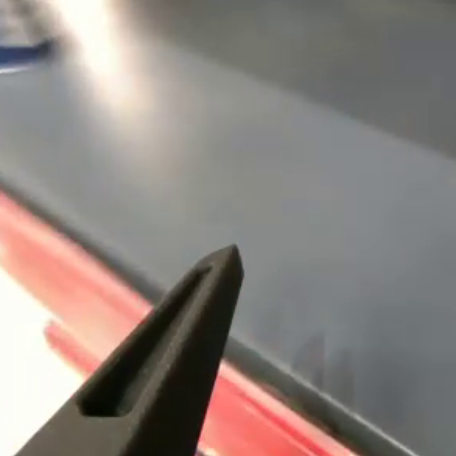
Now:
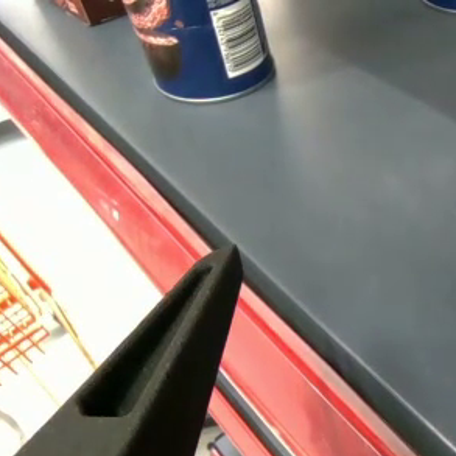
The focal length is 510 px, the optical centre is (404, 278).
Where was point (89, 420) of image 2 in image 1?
on the gripper
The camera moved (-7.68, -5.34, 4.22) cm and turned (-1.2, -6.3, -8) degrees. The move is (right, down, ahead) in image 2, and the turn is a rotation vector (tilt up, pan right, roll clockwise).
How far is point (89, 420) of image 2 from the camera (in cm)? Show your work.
Same point in image 1: it moves with the camera, so can't triangulate
Estimated depth ≈ 7.6 cm
